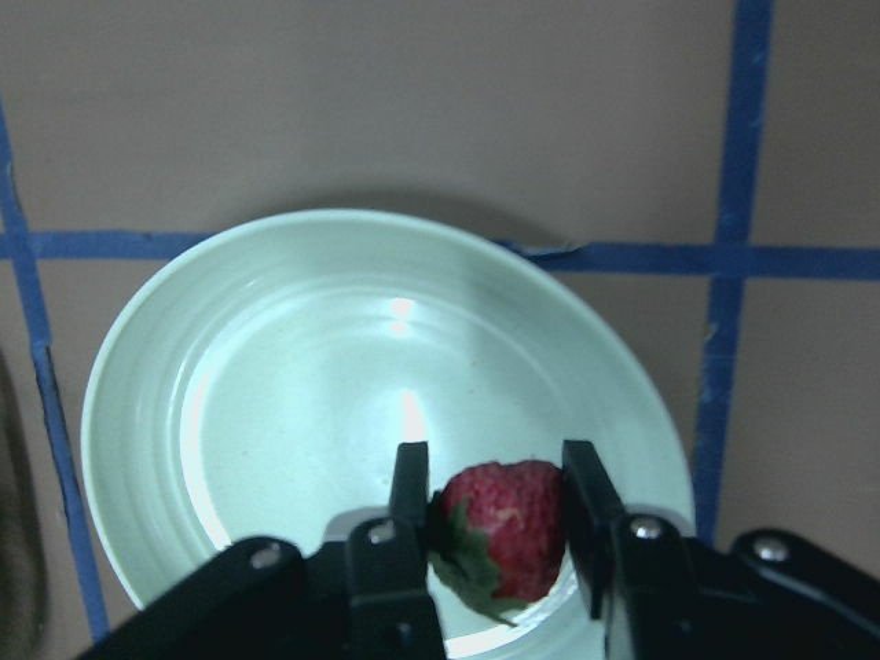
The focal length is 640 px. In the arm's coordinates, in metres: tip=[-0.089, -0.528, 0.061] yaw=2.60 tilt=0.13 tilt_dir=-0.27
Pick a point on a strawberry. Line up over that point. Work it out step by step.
Strawberry: pixel (497, 535)
Where the gripper would land: (497, 483)
Offset right in the picture: about 0.002 m
Offset up in the picture: about 0.002 m
Picture right, in the arm's axes = (cos(yaw), sin(yaw)) = (cos(2.60), sin(2.60)) = (-0.857, 0.516)
Picture up, in the arm's axes = (-sin(yaw), cos(yaw)) = (-0.516, -0.857)
Move = offset right * picture right + offset up * picture up = 0.002 * (-0.857, 0.516) + 0.002 * (-0.516, -0.857) = (-0.003, -0.001) m
Target = tip + move = (-0.089, -0.528) + (-0.003, -0.001) = (-0.092, -0.529) m
Length of the move = sqrt((-0.003)^2 + (-0.001)^2) = 0.003 m
Lined up already (within 0.02 m)? 0.003 < 0.02, so yes
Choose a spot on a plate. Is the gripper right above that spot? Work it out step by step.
Plate: pixel (312, 340)
Where the gripper would land: (497, 483)
Offset right in the picture: about -0.065 m
Offset up in the picture: about 0.021 m
Picture right, in the arm's axes = (cos(yaw), sin(yaw)) = (cos(2.60), sin(2.60)) = (-0.857, 0.516)
Picture up, in the arm's axes = (-sin(yaw), cos(yaw)) = (-0.516, -0.857)
Move = offset right * picture right + offset up * picture up = -0.065 * (-0.857, 0.516) + 0.021 * (-0.516, -0.857) = (0.045, -0.052) m
Target = tip + move = (-0.089, -0.528) + (0.045, -0.052) = (-0.044, -0.580) m
Length of the move = sqrt(0.045^2 + (-0.052)^2) = 0.069 m
Lined up (within 0.02 m)? 0.069 >= 0.02, so no
